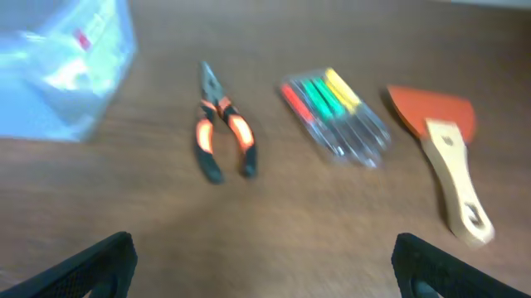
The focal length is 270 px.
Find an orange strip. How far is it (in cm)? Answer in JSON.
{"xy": [203, 128], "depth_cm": 25.2}
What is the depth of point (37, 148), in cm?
24.3
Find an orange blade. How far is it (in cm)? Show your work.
Location: (421, 104)
Opposite edges: (397, 109), (474, 123)
Size in the image = sqrt((474 - 397)^2 + (123 - 109)^2) = 78 px
Actual size: about 8.7 cm
Depth = focal length * actual size / size in the image = 270 * 8.7 / 78 = 30.1 cm
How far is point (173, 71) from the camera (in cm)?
32.6
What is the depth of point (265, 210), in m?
0.225
